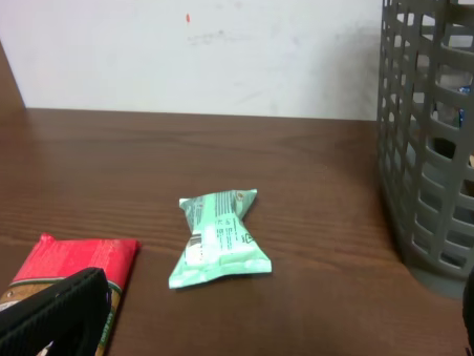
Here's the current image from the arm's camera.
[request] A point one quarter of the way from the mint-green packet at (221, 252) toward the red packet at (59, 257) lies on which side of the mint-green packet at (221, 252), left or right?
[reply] left
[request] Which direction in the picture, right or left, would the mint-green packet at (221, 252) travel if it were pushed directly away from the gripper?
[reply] left
